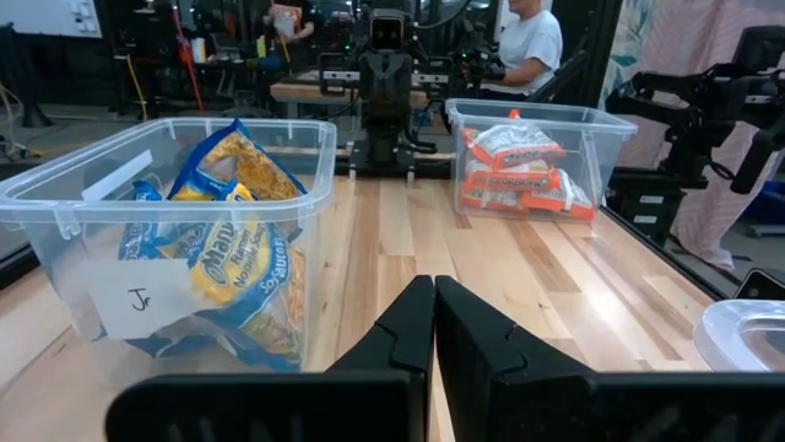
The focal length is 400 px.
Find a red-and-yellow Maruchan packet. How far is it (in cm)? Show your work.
Position in the image: (566, 200)
Edge pixels: (557, 211), (566, 172)
Size in the image = √((566 − 557)² + (211 − 172)²) = 40 px
True size ≈ 6.4 cm
Depth = focal length × true size / size in the image = 400 × 6.4 / 40 = 64.0 cm
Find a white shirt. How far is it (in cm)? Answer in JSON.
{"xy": [530, 38], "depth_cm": 216.9}
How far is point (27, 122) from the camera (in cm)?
424.8
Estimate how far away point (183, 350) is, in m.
0.287
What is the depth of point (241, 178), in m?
0.410
